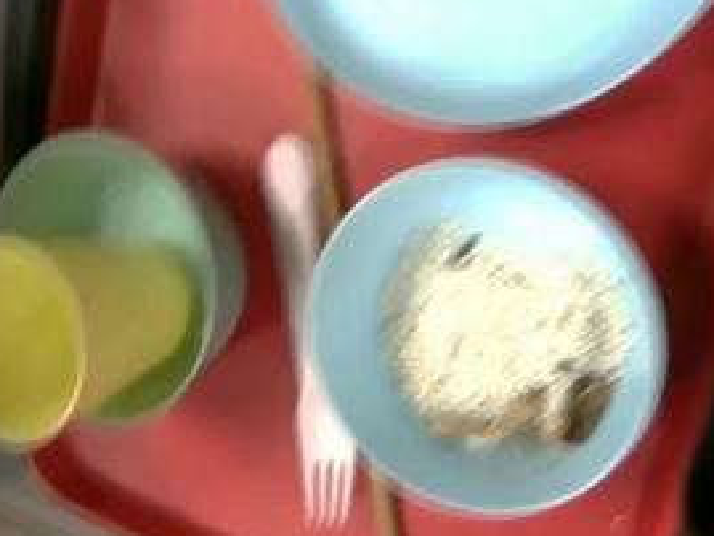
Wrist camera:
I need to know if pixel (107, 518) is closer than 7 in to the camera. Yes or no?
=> no
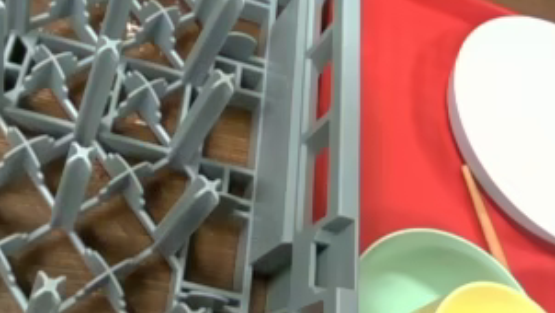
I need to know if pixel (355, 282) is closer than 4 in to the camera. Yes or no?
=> no
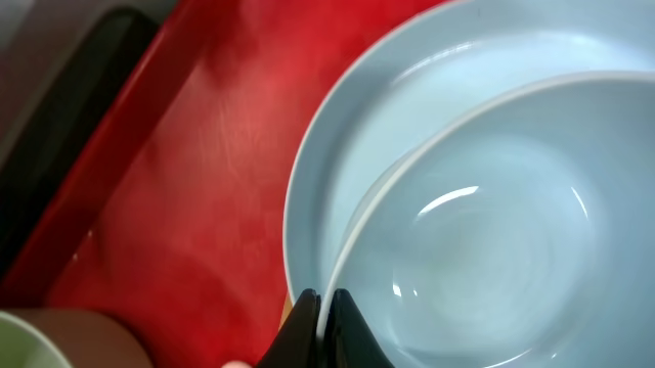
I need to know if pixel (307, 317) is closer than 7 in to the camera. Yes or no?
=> yes
